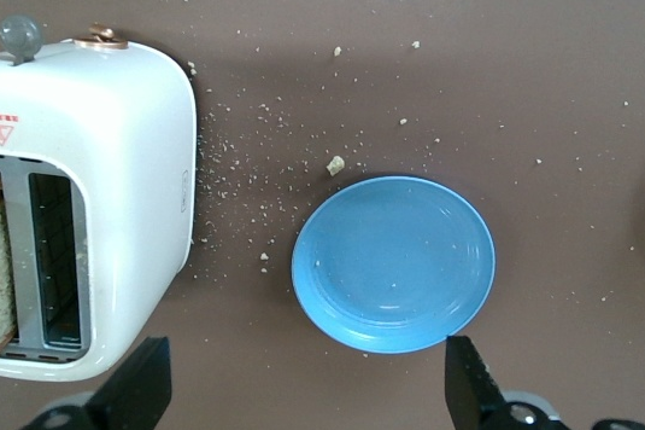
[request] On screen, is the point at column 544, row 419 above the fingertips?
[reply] no
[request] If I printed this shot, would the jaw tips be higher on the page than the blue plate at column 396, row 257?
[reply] no
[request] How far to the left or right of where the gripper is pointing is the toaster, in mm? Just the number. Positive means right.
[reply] -136
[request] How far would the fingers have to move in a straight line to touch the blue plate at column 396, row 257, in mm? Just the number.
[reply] 317
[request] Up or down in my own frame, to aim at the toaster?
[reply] up
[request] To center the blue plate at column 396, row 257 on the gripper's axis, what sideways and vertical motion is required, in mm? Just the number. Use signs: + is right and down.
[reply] [67, 54]
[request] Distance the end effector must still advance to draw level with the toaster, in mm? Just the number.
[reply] 111
